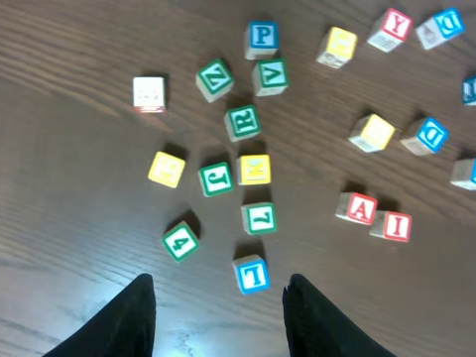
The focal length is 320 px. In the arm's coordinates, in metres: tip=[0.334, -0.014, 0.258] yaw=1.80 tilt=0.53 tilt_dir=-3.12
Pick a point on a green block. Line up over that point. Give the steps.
Green block: at (180, 242)
Going straight down, the gripper lands at: (188, 226)
Gap right in the image ~ -0.007 m
Gap up in the image ~ -0.017 m
Image right, in the arm's axes = (cos(yaw), sin(yaw)) = (cos(1.80), sin(1.80)) = (-0.227, 0.974)
Image up, in the arm's axes = (-sin(yaw), cos(yaw)) = (-0.974, -0.227)
Move = gap right * image right + gap up * image up = -0.007 * (-0.227, 0.974) + (-0.017) * (-0.974, -0.227) = (0.018, -0.003) m
Target = tip + move = (0.334, -0.014) + (0.018, -0.003) = (0.352, -0.017) m
Distance to move = sqrt(0.018**2 + (-0.003)**2) = 0.018 m
Lined up already (within 0.02 m)? 0.018 < 0.02, so yes
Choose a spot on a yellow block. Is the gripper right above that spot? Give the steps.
Yellow block: at (168, 167)
Going straight down, the gripper lands at: (188, 226)
Gap right in the image ~ -0.022 m
Gap up in the image ~ 0.061 m
Image right, in the arm's axes = (cos(yaw), sin(yaw)) = (cos(1.80), sin(1.80)) = (-0.227, 0.974)
Image up, in the arm's axes = (-sin(yaw), cos(yaw)) = (-0.974, -0.227)
Move = gap right * image right + gap up * image up = -0.022 * (-0.227, 0.974) + 0.061 * (-0.974, -0.227) = (-0.054, -0.035) m
Target = tip + move = (0.334, -0.014) + (-0.054, -0.035) = (0.280, -0.049) m
Distance to move = sqrt((-0.054)**2 + (-0.035)**2) = 0.064 m
Lined up (within 0.02 m)? 0.064 >= 0.02, so no
